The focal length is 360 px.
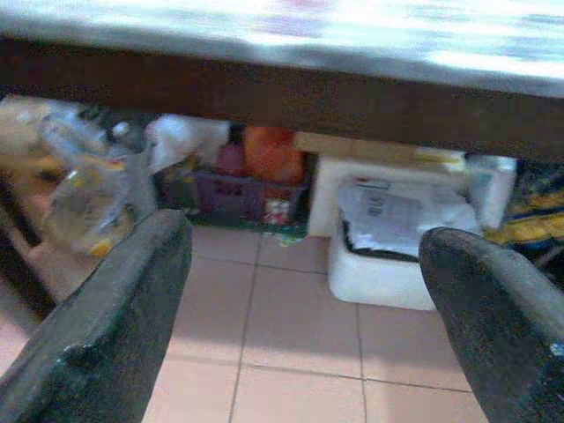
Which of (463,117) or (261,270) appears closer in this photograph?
(463,117)

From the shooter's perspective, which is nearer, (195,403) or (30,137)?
(195,403)

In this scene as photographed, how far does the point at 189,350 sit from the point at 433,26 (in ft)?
2.622

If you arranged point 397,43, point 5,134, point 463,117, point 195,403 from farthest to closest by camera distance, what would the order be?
point 5,134
point 195,403
point 463,117
point 397,43

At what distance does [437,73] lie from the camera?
0.979 feet

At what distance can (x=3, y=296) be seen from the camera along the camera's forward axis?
66.8cm

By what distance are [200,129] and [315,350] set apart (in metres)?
0.666

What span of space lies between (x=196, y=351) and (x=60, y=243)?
481mm

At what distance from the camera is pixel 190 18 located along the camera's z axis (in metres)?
0.289

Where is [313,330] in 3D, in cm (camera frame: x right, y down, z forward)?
(6.8, 30.5, 89.6)

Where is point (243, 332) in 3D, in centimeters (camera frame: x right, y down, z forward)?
(-10.4, 30.4, 87.9)

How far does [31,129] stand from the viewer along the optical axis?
3.146ft

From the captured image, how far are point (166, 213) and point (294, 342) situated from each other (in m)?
0.847

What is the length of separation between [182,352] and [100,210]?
0.415 m

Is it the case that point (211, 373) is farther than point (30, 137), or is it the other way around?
point (30, 137)

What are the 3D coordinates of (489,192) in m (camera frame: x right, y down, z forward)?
(0.502, -0.041, 0.883)

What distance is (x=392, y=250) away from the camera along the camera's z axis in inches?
30.85

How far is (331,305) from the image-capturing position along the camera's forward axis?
3.113 ft

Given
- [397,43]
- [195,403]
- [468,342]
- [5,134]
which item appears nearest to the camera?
[468,342]

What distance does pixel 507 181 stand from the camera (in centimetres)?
88.0

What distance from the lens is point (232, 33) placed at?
280mm

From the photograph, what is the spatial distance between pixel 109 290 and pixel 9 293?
780mm

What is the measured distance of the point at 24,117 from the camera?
0.917m
